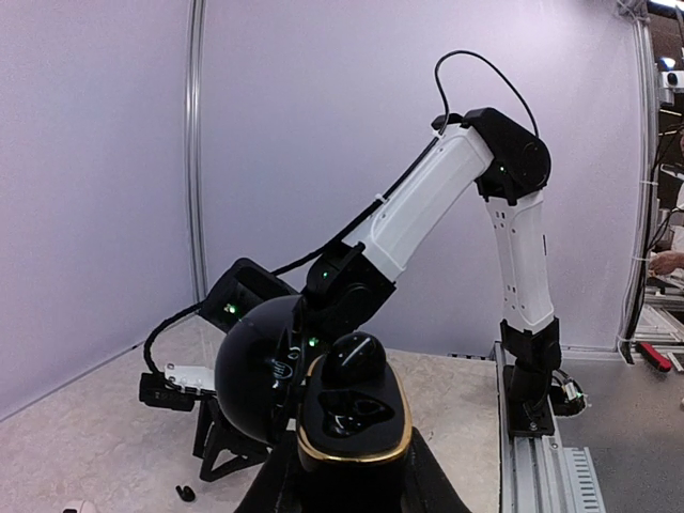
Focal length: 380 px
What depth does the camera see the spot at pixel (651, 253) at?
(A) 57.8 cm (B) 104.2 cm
A
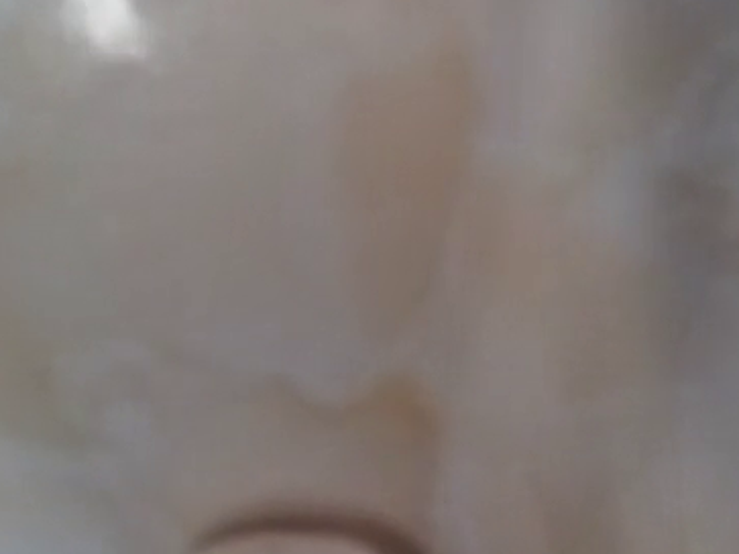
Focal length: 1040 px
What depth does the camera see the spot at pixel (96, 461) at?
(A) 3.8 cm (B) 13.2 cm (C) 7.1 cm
C
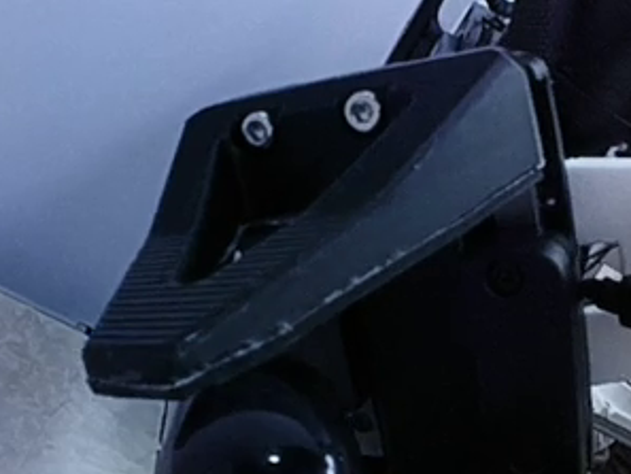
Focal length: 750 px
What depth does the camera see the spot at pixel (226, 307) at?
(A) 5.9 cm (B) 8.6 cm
B
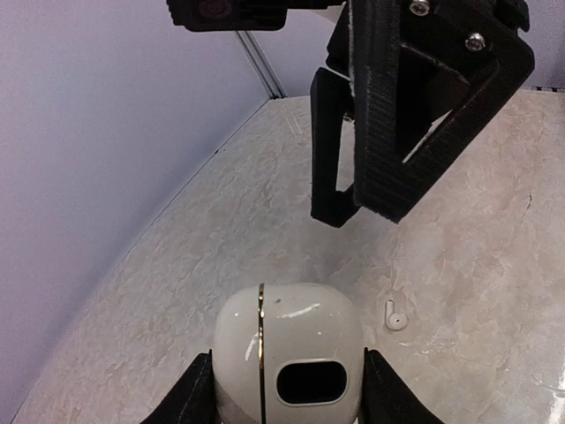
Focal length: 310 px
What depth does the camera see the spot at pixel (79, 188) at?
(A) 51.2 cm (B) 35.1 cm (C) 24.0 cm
A
